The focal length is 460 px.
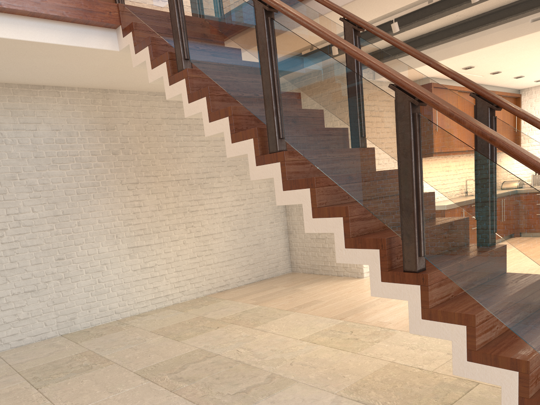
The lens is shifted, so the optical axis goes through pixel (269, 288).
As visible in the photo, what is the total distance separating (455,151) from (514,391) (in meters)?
1.19

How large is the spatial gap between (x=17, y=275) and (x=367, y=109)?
4384 millimetres

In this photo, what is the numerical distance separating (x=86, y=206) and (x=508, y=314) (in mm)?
4944

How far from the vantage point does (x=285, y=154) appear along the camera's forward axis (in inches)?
119

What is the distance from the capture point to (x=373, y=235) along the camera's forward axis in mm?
2735

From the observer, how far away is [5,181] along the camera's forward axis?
5029 mm

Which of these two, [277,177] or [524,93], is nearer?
[277,177]

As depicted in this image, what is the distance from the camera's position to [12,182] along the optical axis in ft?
16.7

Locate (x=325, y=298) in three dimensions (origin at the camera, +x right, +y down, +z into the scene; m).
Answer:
(0.71, 0.13, 5.96)

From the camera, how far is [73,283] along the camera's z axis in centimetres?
560

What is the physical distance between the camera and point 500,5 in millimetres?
4739

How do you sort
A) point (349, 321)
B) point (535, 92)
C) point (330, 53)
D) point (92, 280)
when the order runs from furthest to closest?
point (535, 92), point (92, 280), point (349, 321), point (330, 53)

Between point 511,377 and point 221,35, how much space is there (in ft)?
9.53

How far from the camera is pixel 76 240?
5.58 m

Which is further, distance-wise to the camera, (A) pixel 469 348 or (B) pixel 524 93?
(B) pixel 524 93

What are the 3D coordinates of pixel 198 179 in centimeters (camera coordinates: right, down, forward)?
(-104, -157, 663)

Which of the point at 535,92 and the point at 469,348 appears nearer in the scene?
the point at 469,348

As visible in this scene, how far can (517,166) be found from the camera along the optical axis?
2856 millimetres

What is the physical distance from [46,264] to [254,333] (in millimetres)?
2628

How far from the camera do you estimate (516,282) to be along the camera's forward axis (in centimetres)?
215

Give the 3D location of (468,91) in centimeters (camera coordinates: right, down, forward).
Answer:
(328, -324, 758)

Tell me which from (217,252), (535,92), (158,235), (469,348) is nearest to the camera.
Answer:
(469,348)

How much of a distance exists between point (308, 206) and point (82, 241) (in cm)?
368
